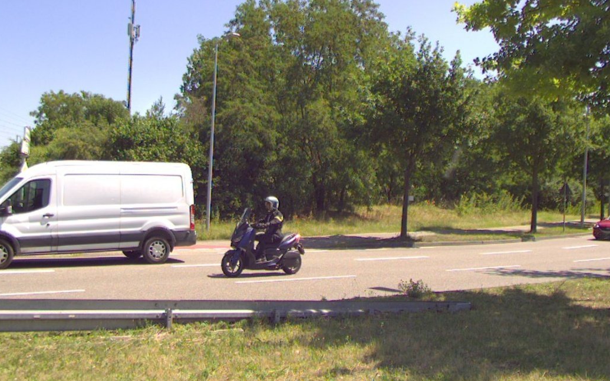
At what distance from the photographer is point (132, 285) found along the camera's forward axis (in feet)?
32.3

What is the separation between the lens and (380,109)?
2432 cm

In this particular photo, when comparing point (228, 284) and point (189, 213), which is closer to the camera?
point (228, 284)

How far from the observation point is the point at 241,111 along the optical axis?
3100 cm

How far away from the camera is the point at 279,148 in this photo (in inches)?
1266

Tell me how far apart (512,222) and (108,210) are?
29200 millimetres

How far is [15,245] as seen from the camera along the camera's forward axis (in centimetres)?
1245

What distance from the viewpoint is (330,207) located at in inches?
1480

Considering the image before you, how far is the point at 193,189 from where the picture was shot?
15.0 meters

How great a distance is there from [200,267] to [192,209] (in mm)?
2457

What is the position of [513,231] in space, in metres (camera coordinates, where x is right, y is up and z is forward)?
(10.22, -1.97, 29.72)

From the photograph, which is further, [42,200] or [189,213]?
[189,213]

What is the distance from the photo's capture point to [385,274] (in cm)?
1246

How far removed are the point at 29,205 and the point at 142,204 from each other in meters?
2.65

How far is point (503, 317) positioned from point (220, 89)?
2952cm

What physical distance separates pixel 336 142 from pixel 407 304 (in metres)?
27.8

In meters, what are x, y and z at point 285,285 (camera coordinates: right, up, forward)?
(-0.36, -1.63, 10.30)

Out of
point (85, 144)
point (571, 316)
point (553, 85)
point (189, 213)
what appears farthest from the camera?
point (85, 144)

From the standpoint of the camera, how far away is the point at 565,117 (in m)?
31.1

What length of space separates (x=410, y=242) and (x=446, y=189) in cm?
2849

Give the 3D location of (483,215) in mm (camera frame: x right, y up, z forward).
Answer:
(11424, -1580, 38711)

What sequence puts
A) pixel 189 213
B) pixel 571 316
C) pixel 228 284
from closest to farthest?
pixel 571 316 → pixel 228 284 → pixel 189 213
